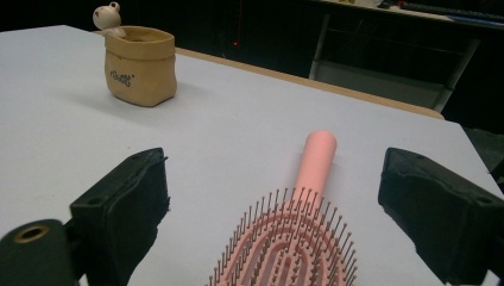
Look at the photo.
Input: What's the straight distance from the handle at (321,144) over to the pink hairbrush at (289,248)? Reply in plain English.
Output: A straight line from the handle at (321,144) to the pink hairbrush at (289,248) would be 10.4 cm long.
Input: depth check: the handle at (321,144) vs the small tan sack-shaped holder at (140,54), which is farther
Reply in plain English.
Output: For the handle at (321,144) versus the small tan sack-shaped holder at (140,54), the deeper object is the small tan sack-shaped holder.
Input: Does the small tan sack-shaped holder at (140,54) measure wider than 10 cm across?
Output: No
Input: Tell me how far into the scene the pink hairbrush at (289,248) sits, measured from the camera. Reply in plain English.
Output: The depth of the pink hairbrush at (289,248) is 16.0 cm.
